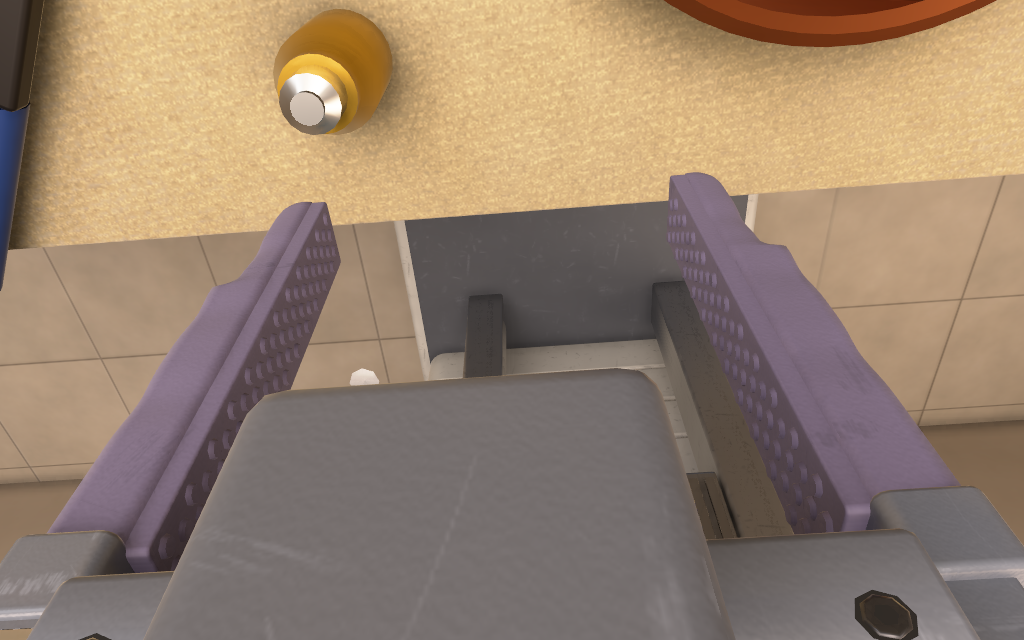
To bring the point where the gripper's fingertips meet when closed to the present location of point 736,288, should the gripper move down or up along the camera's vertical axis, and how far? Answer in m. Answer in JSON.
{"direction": "down", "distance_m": 0.019}

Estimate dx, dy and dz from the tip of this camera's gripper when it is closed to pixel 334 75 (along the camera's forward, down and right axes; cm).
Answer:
(16.9, -9.6, -8.4)

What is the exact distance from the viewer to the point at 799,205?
4.192 feet

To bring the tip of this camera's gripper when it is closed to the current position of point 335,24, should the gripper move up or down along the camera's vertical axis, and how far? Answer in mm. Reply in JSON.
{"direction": "up", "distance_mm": 129}

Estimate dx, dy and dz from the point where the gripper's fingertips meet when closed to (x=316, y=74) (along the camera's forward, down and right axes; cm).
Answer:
(15.8, -9.2, -9.0)

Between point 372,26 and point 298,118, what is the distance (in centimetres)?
9.4

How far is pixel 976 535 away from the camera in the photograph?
72mm

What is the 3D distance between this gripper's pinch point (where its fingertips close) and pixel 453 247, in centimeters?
91.2

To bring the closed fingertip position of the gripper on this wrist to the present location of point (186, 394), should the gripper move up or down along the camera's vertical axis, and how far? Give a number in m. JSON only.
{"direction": "down", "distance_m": 0.036}

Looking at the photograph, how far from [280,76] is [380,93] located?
0.172 feet

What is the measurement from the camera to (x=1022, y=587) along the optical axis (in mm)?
69

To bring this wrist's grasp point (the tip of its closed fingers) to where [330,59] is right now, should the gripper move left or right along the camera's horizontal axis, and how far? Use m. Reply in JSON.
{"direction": "left", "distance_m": 0.086}

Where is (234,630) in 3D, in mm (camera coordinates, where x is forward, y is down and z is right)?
(35, 16, -14)

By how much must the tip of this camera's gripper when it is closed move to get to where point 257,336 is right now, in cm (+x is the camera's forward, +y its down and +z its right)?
(-4.9, 2.7, -4.1)

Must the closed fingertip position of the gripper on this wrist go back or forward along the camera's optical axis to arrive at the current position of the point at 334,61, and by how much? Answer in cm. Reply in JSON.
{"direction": "forward", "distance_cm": 16.9}

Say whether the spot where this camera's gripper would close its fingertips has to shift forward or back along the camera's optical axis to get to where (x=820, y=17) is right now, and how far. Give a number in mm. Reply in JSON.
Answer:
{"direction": "forward", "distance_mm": 161}

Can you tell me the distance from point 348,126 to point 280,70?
0.140 ft

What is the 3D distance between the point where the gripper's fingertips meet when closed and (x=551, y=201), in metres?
0.296

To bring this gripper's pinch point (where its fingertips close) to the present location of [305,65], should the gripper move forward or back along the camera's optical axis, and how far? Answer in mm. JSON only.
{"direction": "forward", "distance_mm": 170}

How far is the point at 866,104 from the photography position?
16.63 inches
